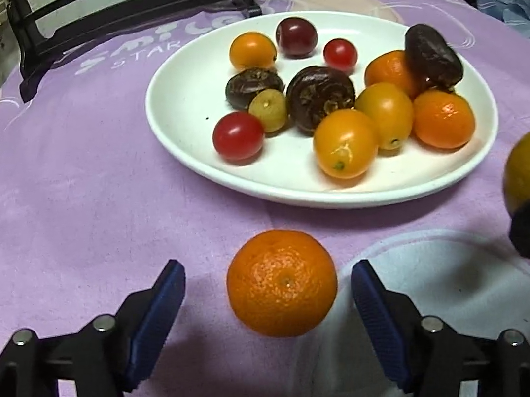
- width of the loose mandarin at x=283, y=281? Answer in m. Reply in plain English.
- I'd put it at 0.043 m.
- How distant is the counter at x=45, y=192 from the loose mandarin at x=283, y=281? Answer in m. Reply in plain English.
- 0.190 m or so.
